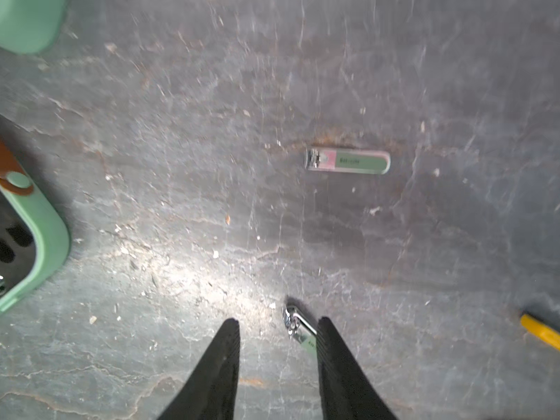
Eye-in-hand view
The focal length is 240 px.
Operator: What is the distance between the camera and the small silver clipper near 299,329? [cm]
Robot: 17.4 centimeters.
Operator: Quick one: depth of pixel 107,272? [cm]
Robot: Close to 17.0 centimeters.
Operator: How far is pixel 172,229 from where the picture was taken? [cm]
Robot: The depth is 16.7 centimeters.
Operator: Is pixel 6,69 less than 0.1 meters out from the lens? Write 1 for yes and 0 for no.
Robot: 0
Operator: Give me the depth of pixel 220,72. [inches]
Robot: Close to 6.2 inches.
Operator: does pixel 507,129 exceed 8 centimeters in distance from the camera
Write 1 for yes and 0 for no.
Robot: 1
